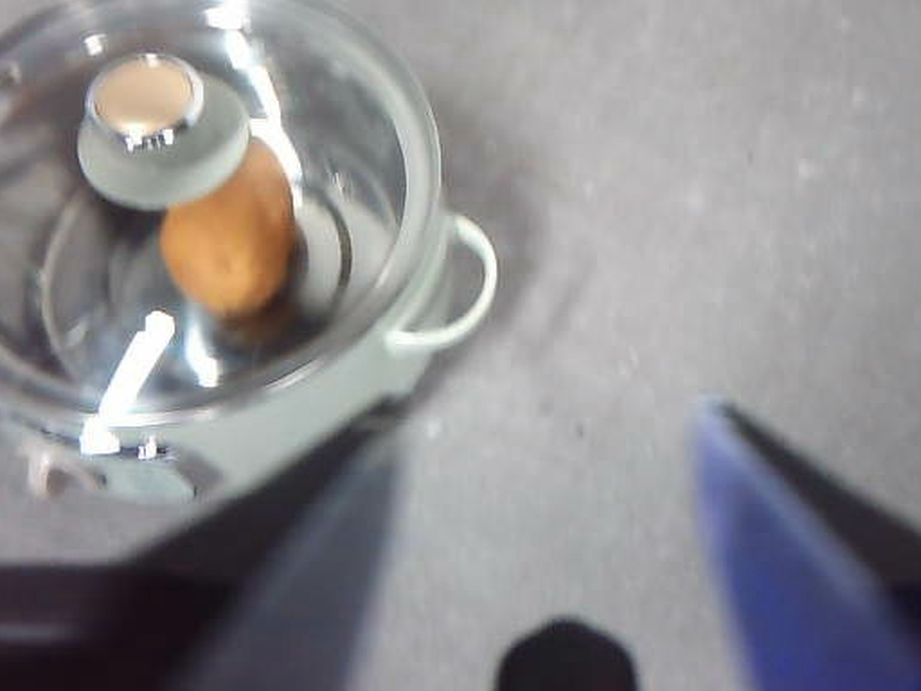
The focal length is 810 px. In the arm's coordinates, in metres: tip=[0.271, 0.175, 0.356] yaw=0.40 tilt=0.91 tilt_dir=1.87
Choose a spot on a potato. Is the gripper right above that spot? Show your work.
Potato: at (229, 247)
Going straight down, the gripper lands at: (461, 634)
Gap right in the image ≈ -0.129 m
Gap up in the image ≈ 0.162 m
Image right, in the arm's axes = (cos(yaw), sin(yaw)) = (cos(0.40), sin(0.40)) = (0.921, 0.389)
Image up, in the arm's axes = (-sin(yaw), cos(yaw)) = (-0.389, 0.921)
Move = gap right × image right + gap up × image up = -0.129 × (0.921, 0.389) + 0.162 × (-0.389, 0.921) = (-0.182, 0.099) m
New position = tip + move = (0.271, 0.175) + (-0.182, 0.099) = (0.089, 0.274) m
Length of the move = √((-0.182)² + 0.099²) = 0.207 m
Lined up (within 0.02 m)? 0.207 ≥ 0.02, so no
